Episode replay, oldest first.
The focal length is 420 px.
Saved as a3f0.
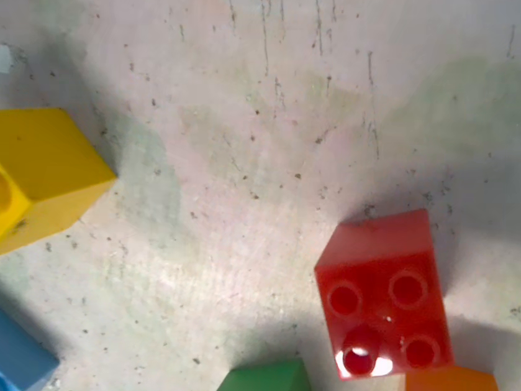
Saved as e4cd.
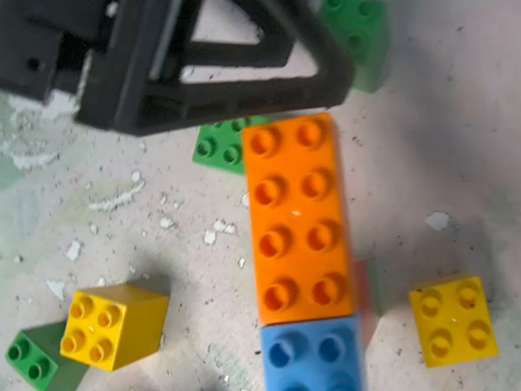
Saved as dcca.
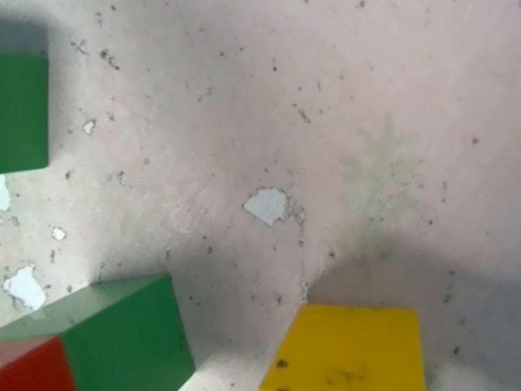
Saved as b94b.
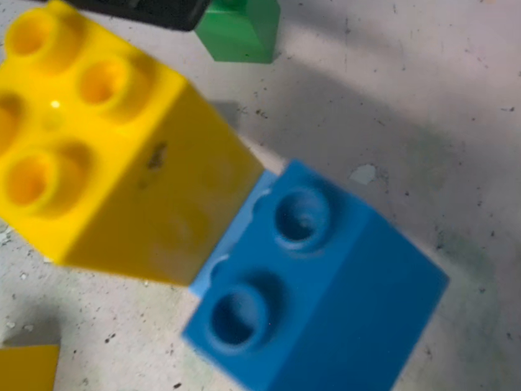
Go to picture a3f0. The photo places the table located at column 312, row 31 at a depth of 13.8 cm.
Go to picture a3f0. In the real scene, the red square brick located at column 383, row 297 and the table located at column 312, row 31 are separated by 8.3 cm, point to point.
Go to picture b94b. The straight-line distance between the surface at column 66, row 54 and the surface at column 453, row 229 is 16.0 cm.
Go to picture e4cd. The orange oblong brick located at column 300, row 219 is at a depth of 13.9 cm.
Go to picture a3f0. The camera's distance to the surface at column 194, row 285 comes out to 17.2 cm.
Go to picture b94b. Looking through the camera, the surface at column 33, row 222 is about 7.0 cm away.
